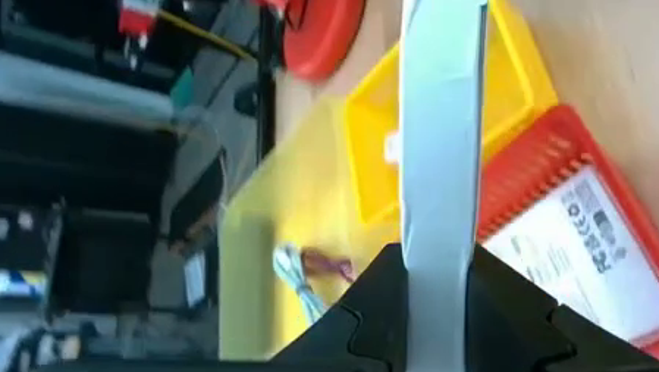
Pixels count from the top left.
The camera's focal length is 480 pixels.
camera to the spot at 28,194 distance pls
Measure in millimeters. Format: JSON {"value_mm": 3408}
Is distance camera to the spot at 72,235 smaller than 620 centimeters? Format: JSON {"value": true}
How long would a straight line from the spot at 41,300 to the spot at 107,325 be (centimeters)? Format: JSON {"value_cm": 52.6}
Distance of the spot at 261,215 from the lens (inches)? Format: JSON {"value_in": 22.2}
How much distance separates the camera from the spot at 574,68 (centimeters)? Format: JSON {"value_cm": 26.4}
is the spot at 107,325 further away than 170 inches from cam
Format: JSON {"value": false}
